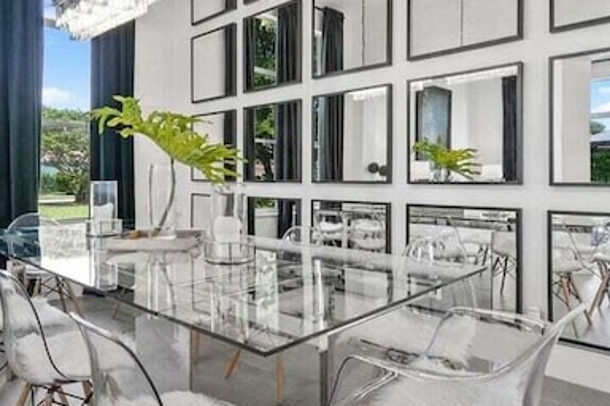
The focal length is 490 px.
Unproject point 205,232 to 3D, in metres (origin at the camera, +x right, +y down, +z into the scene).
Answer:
(-0.57, 0.17, 2.76)

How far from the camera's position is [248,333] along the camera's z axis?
126cm

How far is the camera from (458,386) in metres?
1.52

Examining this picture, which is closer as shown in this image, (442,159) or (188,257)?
(188,257)

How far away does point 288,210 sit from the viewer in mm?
3843

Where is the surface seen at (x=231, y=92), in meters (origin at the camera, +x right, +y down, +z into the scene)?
(-0.67, -0.99, 4.28)

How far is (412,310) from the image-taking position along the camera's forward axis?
2357 millimetres

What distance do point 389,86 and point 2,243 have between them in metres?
2.49

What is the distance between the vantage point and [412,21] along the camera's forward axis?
10.1ft

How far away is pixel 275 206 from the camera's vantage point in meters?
3.95

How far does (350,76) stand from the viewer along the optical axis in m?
3.41

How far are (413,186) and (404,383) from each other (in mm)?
1798

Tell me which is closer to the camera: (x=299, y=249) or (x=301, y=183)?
(x=299, y=249)

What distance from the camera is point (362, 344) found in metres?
2.31

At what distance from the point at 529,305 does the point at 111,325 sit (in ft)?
8.77

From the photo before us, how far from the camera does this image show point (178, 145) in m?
2.33

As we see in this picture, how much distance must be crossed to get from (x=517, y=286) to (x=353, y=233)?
3.53 ft

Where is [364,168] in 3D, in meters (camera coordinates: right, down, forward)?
(0.40, -0.24, 3.36)

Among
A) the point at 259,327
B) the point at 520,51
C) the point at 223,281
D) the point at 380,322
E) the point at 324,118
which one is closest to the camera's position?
the point at 259,327

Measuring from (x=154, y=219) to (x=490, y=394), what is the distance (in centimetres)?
209

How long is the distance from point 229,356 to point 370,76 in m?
2.03

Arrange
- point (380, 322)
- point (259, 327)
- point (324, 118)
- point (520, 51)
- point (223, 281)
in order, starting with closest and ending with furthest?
point (259, 327)
point (223, 281)
point (380, 322)
point (520, 51)
point (324, 118)

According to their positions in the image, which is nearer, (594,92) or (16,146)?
(594,92)
